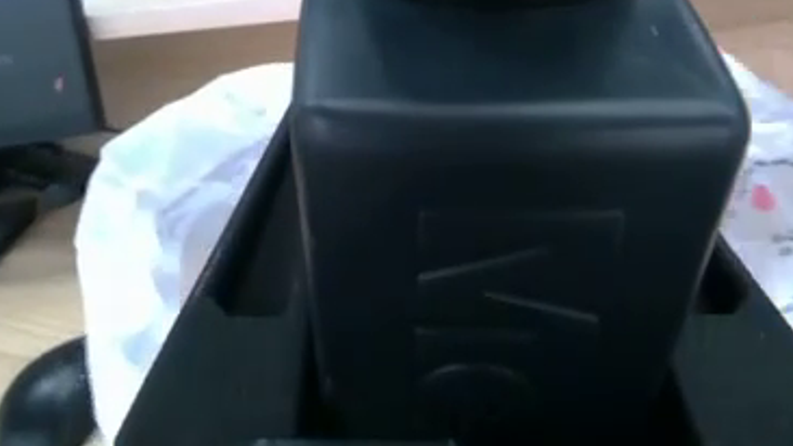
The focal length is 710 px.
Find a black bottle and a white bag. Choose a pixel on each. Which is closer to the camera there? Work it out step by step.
Black bottle: at (518, 111), depth ≈ 5.5 cm
White bag: at (172, 176), depth ≈ 34.2 cm
Comparison: 5.5 < 34.2
Answer: black bottle
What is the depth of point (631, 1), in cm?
6.7
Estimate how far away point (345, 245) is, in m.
0.061
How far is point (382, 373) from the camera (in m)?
0.070
